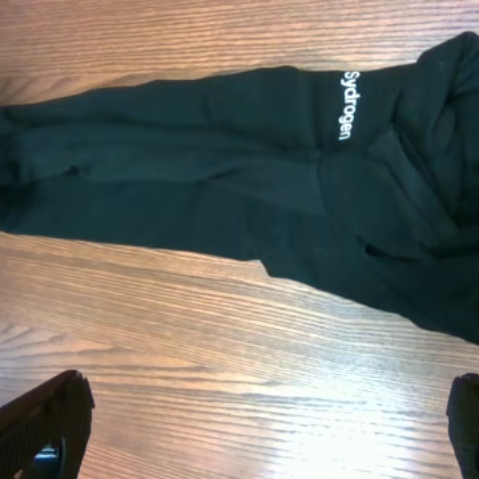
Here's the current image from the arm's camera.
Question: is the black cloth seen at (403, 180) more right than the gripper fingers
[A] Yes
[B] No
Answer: [A] Yes

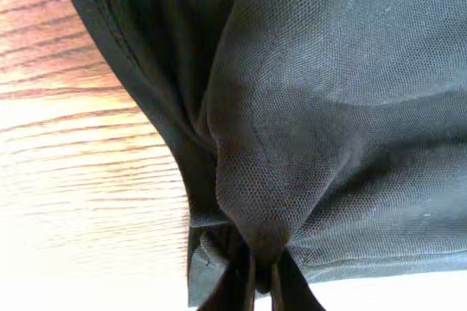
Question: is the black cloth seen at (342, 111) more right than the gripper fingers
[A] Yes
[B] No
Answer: [A] Yes

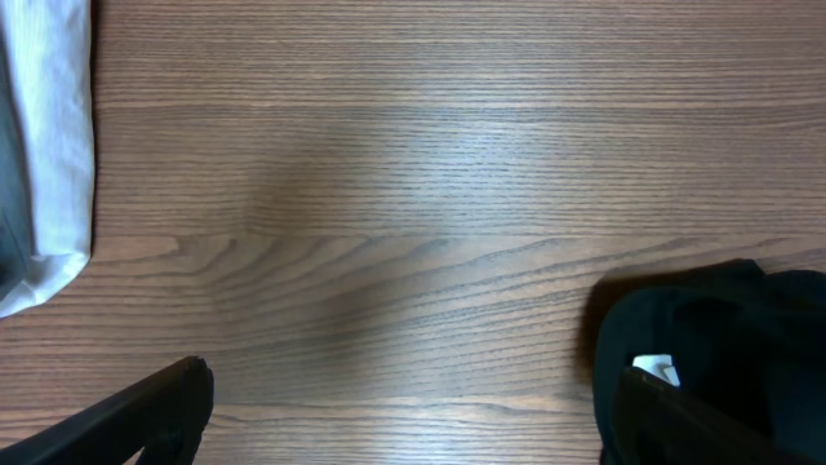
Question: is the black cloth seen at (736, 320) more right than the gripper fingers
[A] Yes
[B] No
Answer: [A] Yes

